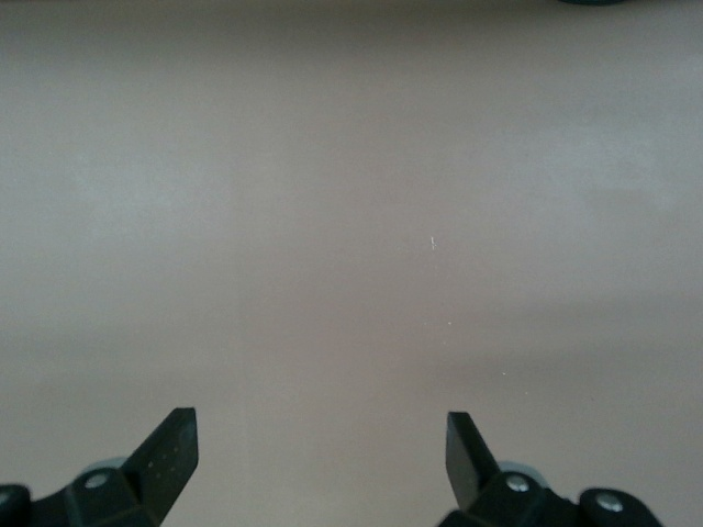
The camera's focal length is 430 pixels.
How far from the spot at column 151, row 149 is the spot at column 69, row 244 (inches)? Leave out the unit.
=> 6.5
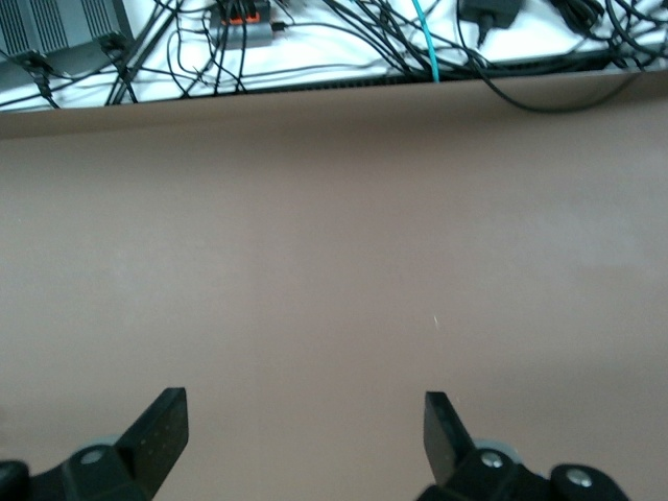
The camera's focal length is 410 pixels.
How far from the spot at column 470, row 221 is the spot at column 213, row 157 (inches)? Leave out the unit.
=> 15.3
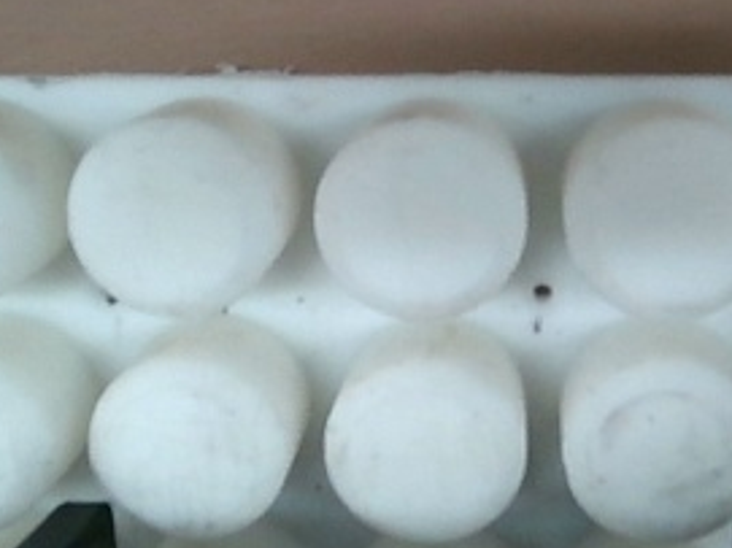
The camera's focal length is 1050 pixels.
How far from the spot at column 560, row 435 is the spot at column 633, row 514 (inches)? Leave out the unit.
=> 0.5
